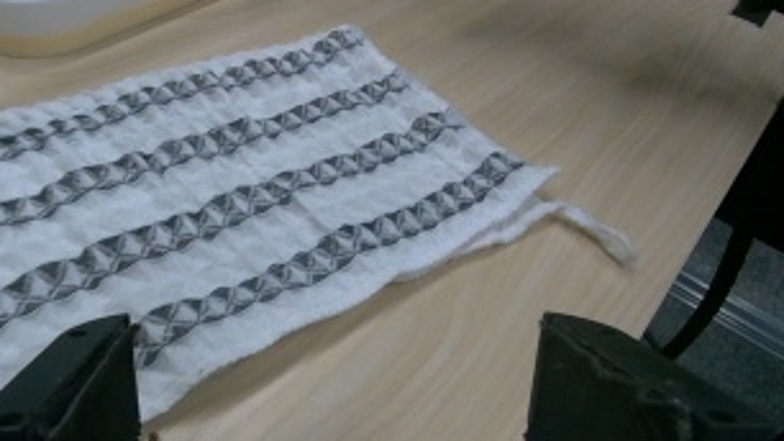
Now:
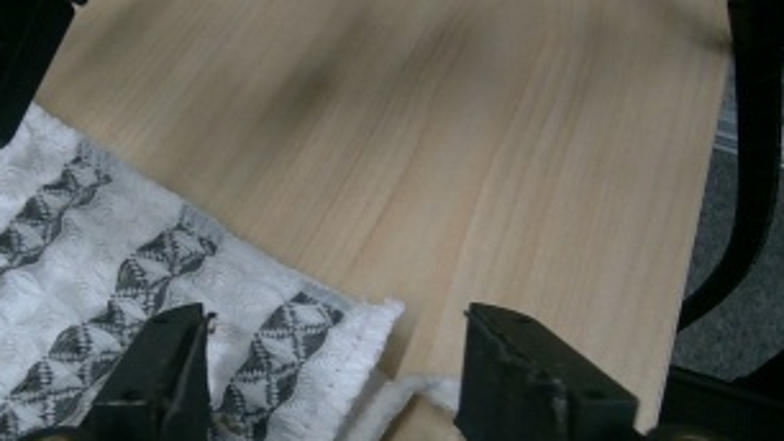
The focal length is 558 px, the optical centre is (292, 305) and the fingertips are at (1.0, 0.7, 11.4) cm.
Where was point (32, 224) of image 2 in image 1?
[366, 93]
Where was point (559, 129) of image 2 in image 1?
[649, 143]
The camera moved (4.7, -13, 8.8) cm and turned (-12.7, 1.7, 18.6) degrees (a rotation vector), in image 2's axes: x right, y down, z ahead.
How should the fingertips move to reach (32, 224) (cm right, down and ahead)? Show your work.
In image 1: (366, 93)
Lens distortion: small
Corrected for the turn = (366, 93) rotated by (12.7, -1.7, -18.6) degrees = (256, -74)
Shift in y = -74 - 224 = -298 px
Pixels from centre = -74 - 305 = -379 px
Depth = (focal length * move down - pixels from centre * move ahead) / shift = (558 * (-13) - (-379) * 8.8) / (-298) = (-7254 - (-3335.2)) / (-298) = -3918.8 / (-298) = 13.2 cm
Right of the camera = (x - centre x) * depth / focal length = (32 - 292) * 13.2 / 558 = -6.2 cm
Down from the camera = (y - centre y) * depth / focal length = (224 - 305) * 13.2 / 558 = -1.9 cm
From the fingertips = (right, down, depth) - fingertips = (-6.2, -1.9, 13.2) - (1.0, 0.7, 11.4) = (-7.2, -2.6, 1.8) cm
Would closing now pinch that exact spot? no
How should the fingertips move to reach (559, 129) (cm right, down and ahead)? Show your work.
In image 1: (649, 143)
Lens distortion: small
Corrected for the turn = (649, 143) rotated by (12.7, -1.7, -18.6) degrees = (569, -116)
Shift in y = -116 - 129 = -245 px
Pixels from centre = -116 - 305 = -421 px
Depth = (focal length * move down - pixels from centre * move ahead) / shift = (558 * (-13) - (-421) * 8.8) / (-245) = (-7254 - (-3704.8)) / (-245) = -3549.2 / (-245) = 14.5 cm
Right of the camera = (x - centre x) * depth / focal length = (559 - 292) * 14.5 / 558 = 6.9 cm
Down from the camera = (y - centre y) * depth / focal length = (129 - 305) * 14.5 / 558 = -4.6 cm
From the fingertips = (right, down, depth) - fingertips = (6.9, -4.6, 14.5) - (1.0, 0.7, 11.4) = (5.9, -5.3, 3.1) cm
Would closing now pinch that exact spot? no
